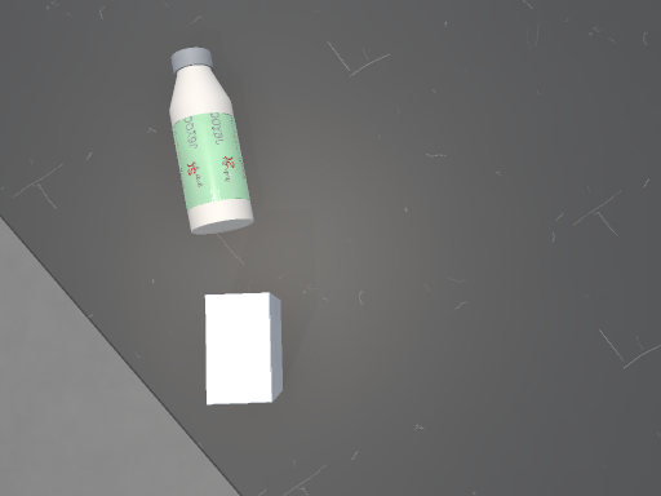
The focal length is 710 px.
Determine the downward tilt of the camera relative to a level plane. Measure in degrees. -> 83 degrees.
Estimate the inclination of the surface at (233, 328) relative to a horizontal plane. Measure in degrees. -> 0 degrees.
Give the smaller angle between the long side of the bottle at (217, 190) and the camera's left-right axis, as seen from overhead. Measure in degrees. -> 79 degrees.
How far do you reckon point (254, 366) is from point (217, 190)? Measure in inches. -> 5 inches.
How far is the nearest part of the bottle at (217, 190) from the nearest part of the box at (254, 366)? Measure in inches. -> 2 inches.
